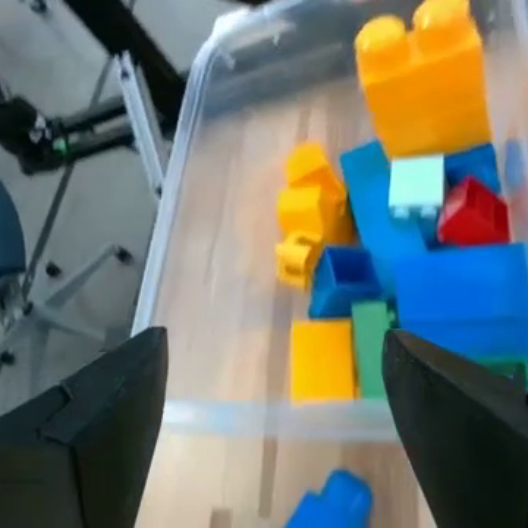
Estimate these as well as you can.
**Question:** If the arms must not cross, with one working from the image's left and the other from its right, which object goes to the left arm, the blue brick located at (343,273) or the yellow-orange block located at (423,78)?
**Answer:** the blue brick

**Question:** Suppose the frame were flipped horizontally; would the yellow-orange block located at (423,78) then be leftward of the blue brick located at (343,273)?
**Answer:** yes

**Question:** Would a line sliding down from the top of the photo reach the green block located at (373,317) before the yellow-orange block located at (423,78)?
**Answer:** no

